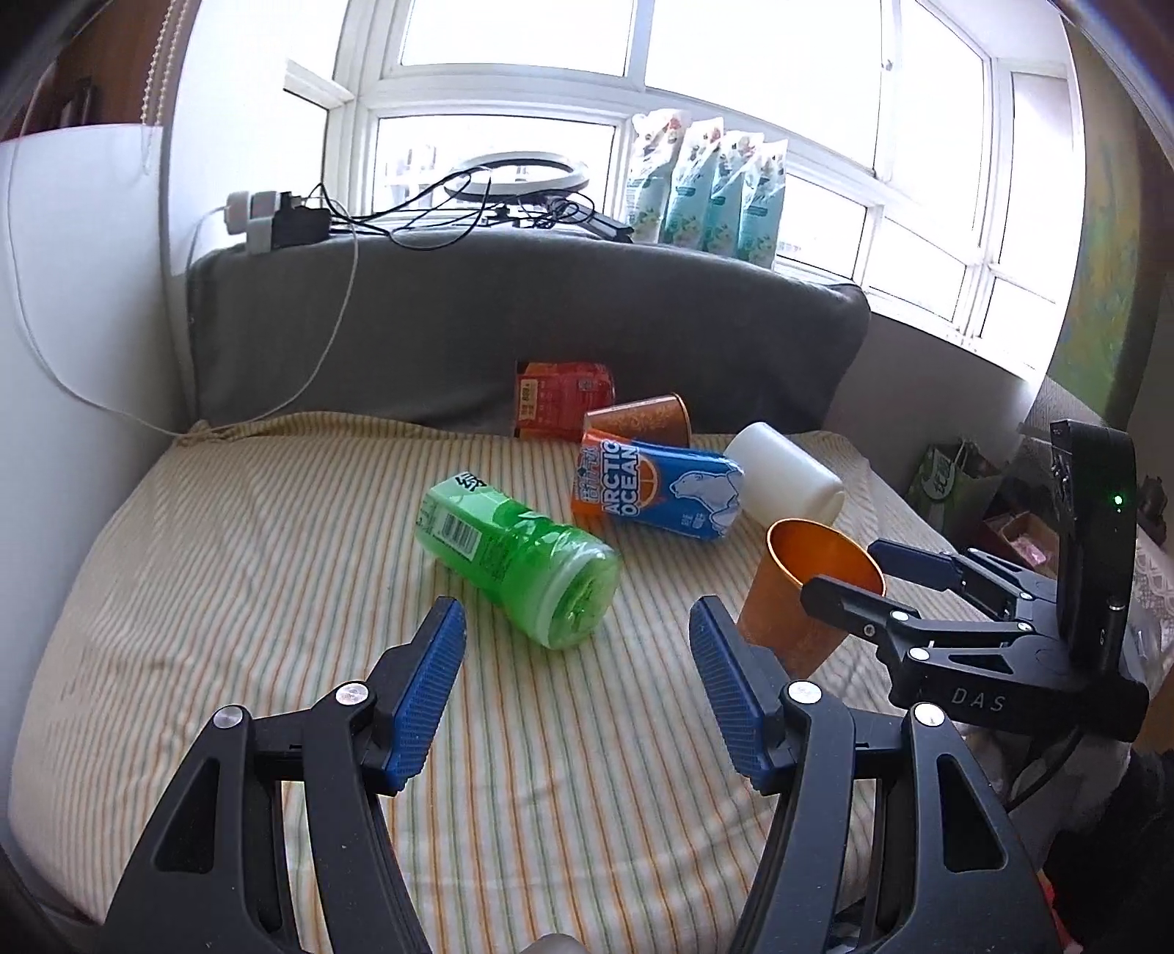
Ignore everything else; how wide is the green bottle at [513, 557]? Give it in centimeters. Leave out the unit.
5.4

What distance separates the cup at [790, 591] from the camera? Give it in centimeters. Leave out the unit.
18.1

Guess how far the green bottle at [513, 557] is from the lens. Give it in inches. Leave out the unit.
9.2

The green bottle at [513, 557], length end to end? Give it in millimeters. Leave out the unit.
127

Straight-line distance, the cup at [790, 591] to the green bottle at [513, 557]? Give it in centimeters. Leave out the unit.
13.9

